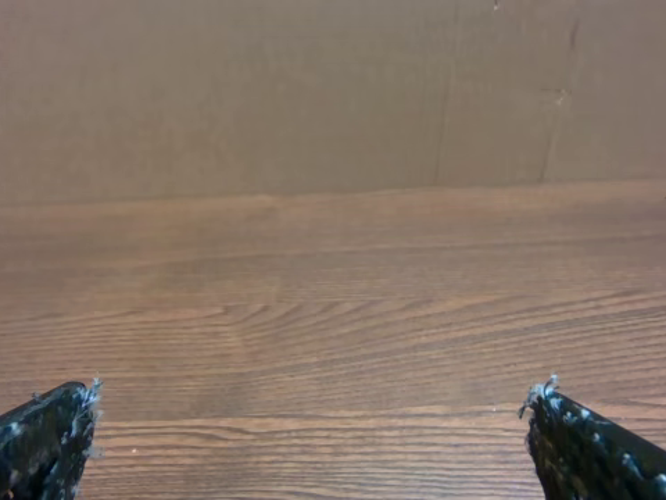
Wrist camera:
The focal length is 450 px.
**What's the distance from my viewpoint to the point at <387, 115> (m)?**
0.572 m

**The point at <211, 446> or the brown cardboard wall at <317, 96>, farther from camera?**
The brown cardboard wall at <317, 96>

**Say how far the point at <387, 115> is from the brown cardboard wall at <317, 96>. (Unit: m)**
0.092 m

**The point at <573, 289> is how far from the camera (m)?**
0.412 m

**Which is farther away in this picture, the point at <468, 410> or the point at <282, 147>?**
The point at <282, 147>

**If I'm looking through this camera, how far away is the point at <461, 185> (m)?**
0.623 m

